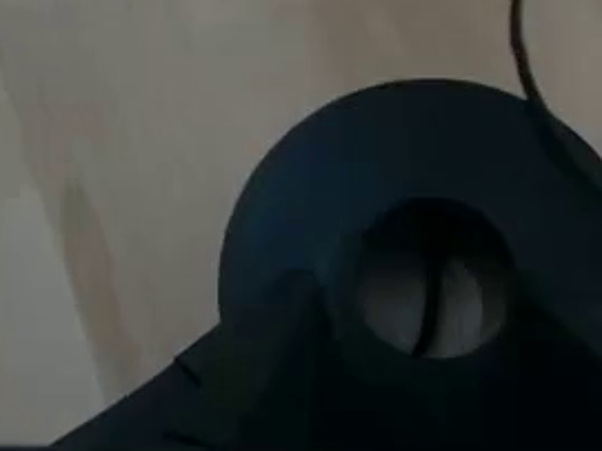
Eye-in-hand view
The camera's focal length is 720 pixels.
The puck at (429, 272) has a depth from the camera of 14.1 cm.
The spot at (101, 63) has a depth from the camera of 16.2 cm.
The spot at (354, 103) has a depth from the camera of 13.9 cm.
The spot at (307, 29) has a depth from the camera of 16.0 cm.
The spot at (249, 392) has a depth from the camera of 6.8 cm.
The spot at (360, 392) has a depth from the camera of 11.7 cm.
